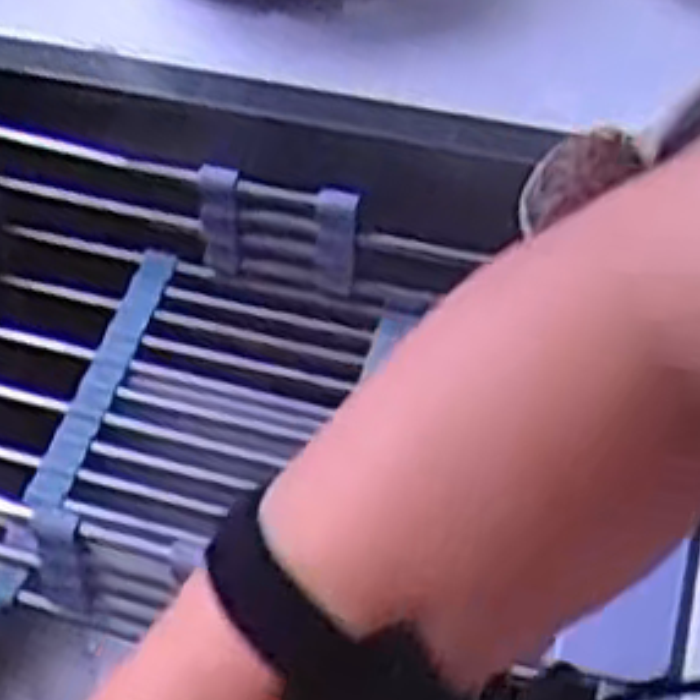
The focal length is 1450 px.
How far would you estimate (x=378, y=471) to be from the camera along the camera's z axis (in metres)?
0.350

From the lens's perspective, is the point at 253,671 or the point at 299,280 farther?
the point at 299,280

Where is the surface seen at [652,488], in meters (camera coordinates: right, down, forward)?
(0.068, 0.031, 0.342)

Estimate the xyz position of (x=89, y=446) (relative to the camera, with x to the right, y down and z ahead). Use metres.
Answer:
(-0.117, 0.043, 0.643)

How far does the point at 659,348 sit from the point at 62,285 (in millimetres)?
439

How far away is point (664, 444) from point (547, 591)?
0.153 feet

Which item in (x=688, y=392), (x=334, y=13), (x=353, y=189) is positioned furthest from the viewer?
(x=334, y=13)

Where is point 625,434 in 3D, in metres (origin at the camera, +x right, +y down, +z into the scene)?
(0.061, 0.019, 0.335)

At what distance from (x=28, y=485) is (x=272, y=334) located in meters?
0.139

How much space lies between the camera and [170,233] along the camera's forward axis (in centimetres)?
69.6

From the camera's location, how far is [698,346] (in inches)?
12.64

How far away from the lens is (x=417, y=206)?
2.130ft

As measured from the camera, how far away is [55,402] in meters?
0.660

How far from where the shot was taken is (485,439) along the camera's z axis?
0.340m

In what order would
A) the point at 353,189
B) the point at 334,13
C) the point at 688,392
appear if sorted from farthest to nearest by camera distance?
the point at 334,13
the point at 353,189
the point at 688,392

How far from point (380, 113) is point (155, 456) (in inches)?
7.45

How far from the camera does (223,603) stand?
0.350 meters

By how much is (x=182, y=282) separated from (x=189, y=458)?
105mm

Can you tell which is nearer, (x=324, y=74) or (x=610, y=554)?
(x=610, y=554)

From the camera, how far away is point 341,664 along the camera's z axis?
34.6cm

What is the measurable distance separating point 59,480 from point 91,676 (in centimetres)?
13.9

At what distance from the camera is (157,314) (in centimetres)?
69.4

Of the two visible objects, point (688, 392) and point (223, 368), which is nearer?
point (688, 392)
